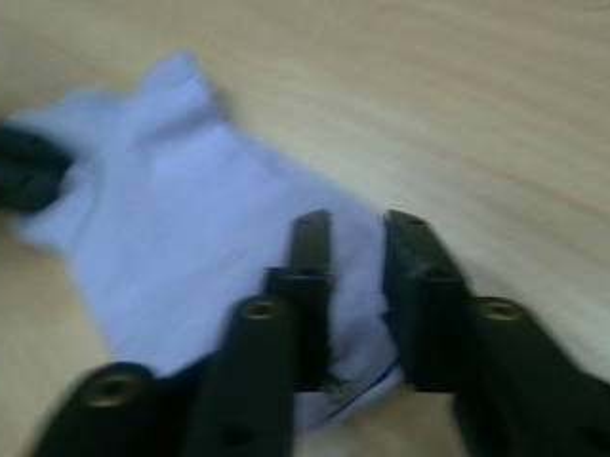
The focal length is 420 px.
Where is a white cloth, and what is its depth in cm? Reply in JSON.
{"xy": [166, 223], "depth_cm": 16.1}
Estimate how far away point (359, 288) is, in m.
0.121
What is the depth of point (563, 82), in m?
0.161
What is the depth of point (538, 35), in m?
0.172
